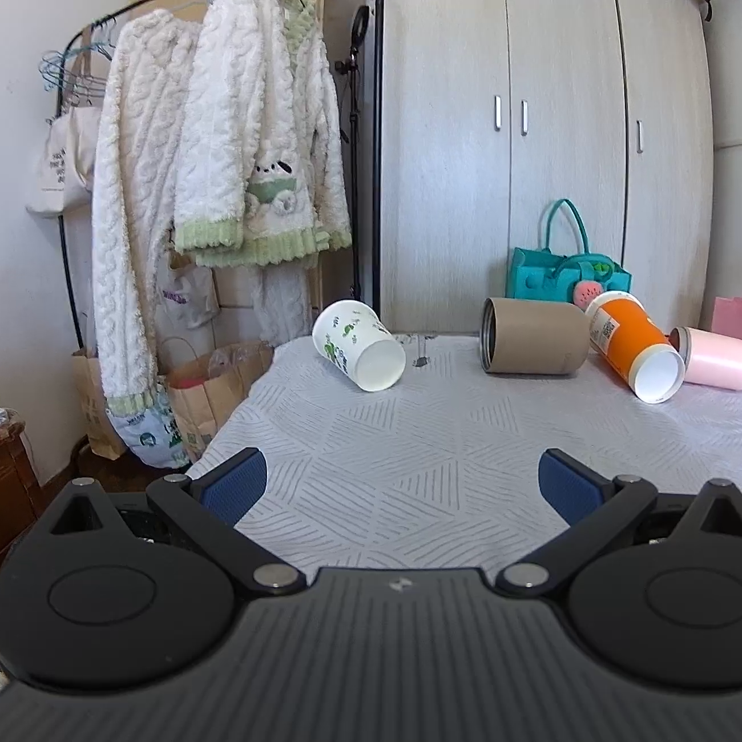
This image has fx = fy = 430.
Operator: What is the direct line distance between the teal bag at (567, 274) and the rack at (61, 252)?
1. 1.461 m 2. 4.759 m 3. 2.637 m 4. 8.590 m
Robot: 1
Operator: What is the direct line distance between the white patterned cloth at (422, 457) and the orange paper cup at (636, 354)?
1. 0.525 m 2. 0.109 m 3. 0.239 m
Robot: 3
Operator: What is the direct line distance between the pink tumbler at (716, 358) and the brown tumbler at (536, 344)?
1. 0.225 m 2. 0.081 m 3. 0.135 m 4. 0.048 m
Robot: 1
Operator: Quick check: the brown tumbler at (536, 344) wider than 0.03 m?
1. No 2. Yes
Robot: 2
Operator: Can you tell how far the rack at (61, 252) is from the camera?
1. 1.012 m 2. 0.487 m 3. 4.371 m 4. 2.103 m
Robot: 1
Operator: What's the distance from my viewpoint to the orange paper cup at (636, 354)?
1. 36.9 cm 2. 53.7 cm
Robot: 1
